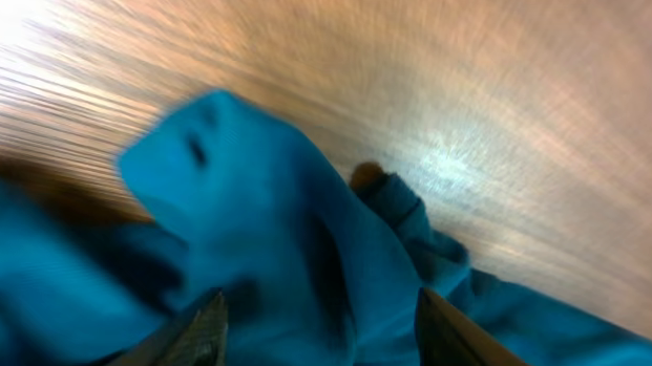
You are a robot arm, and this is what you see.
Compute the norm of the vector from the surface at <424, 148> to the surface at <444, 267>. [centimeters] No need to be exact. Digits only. 6
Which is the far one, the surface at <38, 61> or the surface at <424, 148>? surface at <424, 148>
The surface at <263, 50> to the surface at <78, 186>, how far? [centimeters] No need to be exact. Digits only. 9
